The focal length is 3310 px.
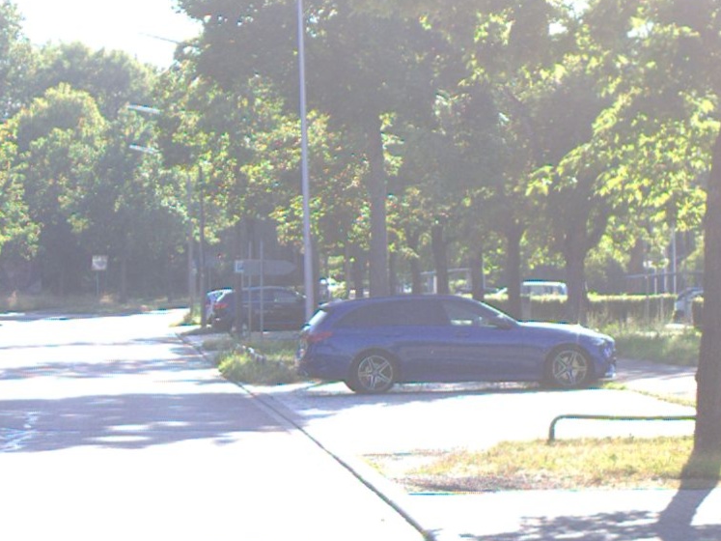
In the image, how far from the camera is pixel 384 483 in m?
26.9

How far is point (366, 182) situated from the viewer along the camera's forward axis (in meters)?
72.7

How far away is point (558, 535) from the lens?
21.2m

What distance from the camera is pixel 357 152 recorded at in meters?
73.4

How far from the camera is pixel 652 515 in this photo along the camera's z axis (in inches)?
876

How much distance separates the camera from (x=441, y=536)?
21.6 metres
